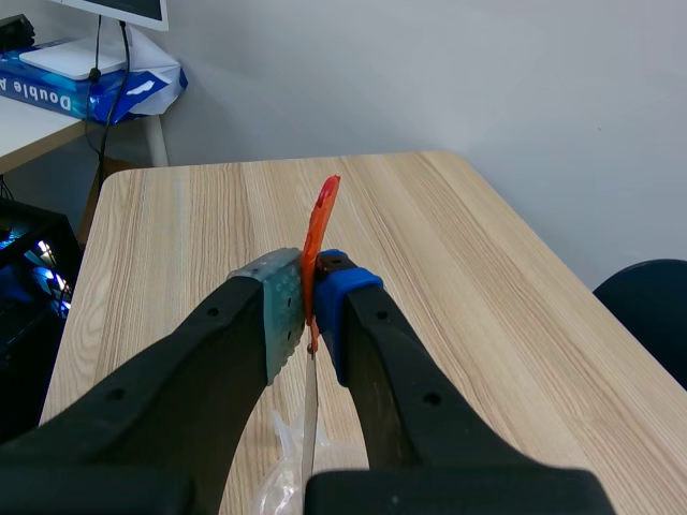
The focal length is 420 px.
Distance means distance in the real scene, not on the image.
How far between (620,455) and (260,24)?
2.630 feet

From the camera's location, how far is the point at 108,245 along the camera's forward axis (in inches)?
20.35

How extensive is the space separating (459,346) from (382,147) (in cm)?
47.2

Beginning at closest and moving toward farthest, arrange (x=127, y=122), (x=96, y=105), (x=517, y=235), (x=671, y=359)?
(x=671, y=359)
(x=517, y=235)
(x=96, y=105)
(x=127, y=122)

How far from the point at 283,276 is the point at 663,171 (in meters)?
0.761

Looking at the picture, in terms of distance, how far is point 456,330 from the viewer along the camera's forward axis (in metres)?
0.456

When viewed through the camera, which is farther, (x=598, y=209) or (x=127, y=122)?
(x=127, y=122)

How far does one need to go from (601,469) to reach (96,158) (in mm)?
1143

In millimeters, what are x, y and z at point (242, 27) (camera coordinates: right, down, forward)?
(-196, -414, 754)

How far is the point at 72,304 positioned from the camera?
444 millimetres

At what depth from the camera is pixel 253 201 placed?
23.92 inches

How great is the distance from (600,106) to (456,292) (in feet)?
1.307

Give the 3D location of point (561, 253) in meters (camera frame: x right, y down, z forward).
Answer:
(0.403, -0.003, 0.796)

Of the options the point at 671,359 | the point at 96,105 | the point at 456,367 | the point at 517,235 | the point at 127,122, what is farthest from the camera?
the point at 127,122

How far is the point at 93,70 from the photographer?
73.7 cm

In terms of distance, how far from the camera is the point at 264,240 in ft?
1.789

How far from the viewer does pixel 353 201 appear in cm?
62.6

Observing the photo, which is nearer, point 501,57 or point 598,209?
point 501,57

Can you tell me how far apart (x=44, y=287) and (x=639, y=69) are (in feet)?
4.384

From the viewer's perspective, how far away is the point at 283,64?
30.30 inches

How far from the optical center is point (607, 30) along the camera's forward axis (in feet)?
1.897

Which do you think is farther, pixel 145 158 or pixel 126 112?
pixel 145 158

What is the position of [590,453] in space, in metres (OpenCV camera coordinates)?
(0.211, 0.173, 0.363)
